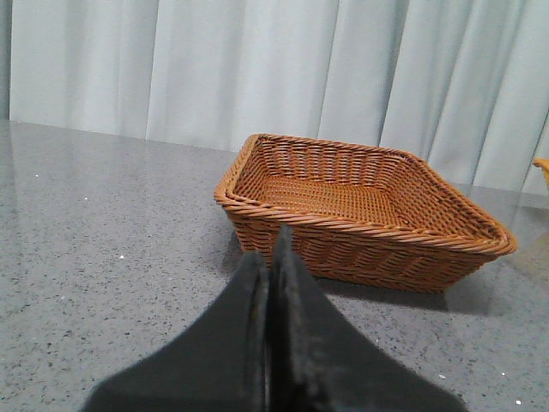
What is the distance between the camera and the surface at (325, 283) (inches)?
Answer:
13.9
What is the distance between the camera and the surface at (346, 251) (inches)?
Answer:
12.9
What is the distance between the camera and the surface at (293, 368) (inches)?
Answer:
2.6
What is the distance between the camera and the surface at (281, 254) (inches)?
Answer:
4.2
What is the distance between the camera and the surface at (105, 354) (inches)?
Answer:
9.6
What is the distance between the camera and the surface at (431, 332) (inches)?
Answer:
12.1
